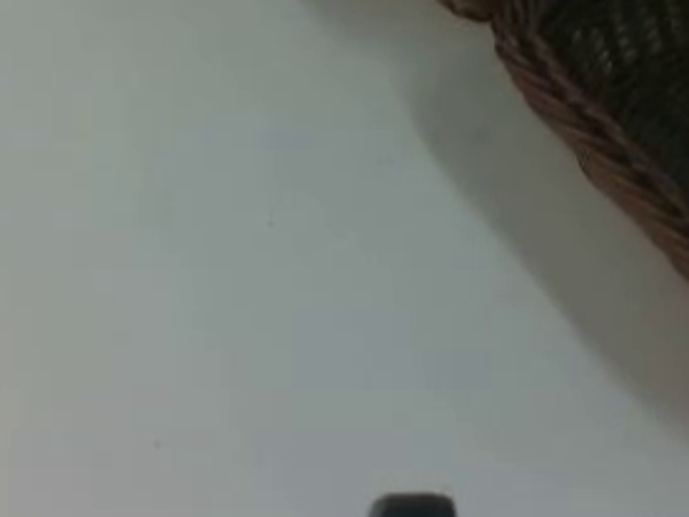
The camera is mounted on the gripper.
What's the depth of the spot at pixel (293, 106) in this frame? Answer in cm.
56.6 centimetres.
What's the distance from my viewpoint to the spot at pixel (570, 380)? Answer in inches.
19.5 inches.
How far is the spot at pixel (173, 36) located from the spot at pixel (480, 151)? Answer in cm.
12.8 centimetres.
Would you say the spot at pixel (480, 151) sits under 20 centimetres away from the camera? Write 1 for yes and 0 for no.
0
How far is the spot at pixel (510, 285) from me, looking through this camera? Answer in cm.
51.9 centimetres.
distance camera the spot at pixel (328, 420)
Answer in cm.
48.7 centimetres.
